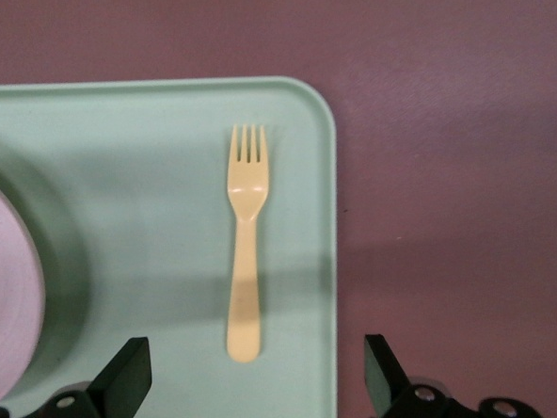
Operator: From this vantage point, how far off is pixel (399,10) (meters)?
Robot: 0.215
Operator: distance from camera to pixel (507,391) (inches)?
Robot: 10.5
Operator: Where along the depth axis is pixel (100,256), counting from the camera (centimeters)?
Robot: 23.6
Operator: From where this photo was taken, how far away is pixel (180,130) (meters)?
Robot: 0.222
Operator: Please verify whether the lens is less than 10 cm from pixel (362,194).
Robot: no
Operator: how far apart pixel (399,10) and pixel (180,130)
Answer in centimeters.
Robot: 15.0
